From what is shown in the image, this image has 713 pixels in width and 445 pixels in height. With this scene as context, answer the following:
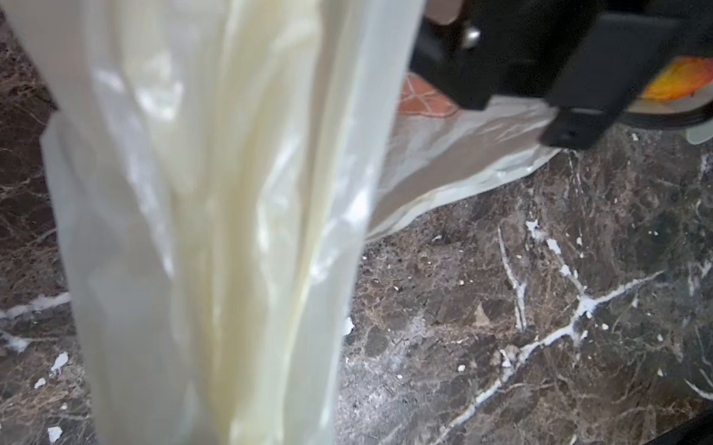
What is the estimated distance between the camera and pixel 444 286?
29.4 cm

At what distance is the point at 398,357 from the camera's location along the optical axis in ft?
0.885

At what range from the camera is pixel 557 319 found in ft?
1.122

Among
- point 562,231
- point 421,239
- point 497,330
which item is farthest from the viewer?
point 562,231

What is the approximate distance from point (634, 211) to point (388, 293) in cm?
25.0

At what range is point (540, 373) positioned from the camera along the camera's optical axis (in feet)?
1.075

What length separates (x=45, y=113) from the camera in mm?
183

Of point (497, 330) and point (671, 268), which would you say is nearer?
point (497, 330)

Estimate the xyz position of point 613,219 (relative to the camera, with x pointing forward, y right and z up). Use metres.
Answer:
(0.387, 0.201, 0.001)

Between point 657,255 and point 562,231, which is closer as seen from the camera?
point 562,231

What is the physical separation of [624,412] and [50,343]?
0.405 m

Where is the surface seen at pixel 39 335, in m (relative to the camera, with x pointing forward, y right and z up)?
(0.171, -0.147, -0.049)

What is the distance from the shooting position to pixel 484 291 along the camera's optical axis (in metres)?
0.310

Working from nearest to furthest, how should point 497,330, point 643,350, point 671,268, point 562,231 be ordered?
point 497,330 → point 562,231 → point 643,350 → point 671,268

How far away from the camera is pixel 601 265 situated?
1.224ft

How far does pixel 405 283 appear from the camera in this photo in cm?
27.8

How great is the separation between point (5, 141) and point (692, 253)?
0.527 meters

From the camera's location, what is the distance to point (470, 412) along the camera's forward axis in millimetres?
293

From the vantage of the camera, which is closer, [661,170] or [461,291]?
[461,291]

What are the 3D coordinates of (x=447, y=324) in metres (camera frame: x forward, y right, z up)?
(0.291, 0.056, -0.063)

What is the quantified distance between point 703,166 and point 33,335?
1.810 feet

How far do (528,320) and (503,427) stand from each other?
7.1 centimetres
